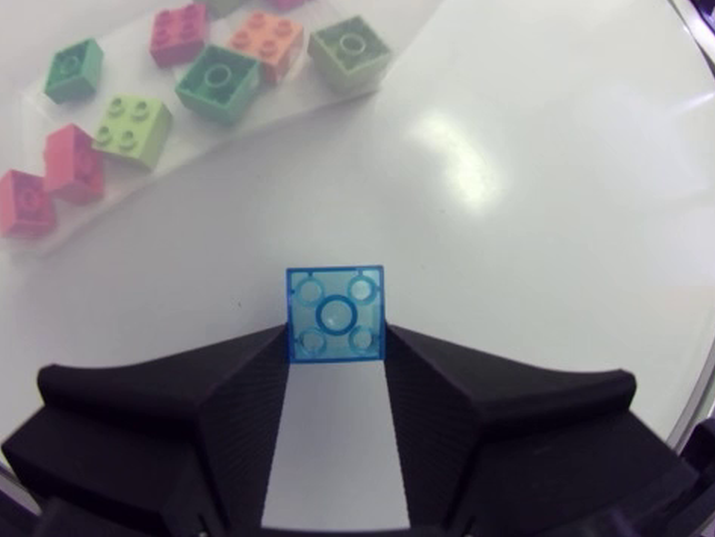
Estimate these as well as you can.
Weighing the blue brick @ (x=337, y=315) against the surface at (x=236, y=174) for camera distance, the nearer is the blue brick @ (x=337, y=315).
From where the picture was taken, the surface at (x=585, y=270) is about 187 mm away.
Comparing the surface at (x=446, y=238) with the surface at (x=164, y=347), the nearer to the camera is the surface at (x=164, y=347).
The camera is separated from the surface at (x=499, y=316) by 174 mm.
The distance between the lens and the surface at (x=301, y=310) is 105 mm.
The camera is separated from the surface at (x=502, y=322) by 174 mm.
